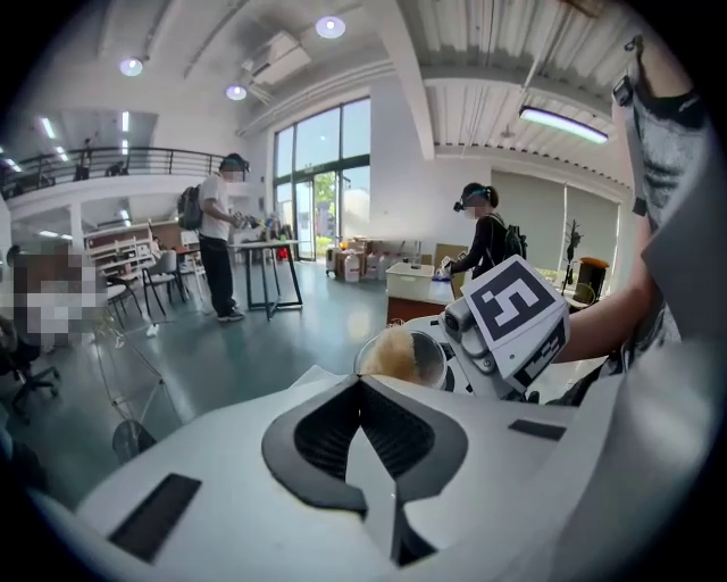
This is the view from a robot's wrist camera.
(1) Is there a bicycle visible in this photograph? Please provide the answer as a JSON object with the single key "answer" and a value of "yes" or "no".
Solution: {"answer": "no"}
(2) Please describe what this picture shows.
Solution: The picture shows a fisheye view of a spacious, high-ceilinged indoor workspace in which people wearing head-mounted equipment stand at tables, with gripper devices in the foreground.
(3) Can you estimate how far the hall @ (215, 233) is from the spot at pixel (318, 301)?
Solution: approx. 1.4 m
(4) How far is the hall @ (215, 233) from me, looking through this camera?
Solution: approx. 1.3 m
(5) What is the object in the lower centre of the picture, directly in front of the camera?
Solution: It is a pair of black, ribbed gripper jaws.
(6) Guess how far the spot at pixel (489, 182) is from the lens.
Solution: approx. 2.4 m
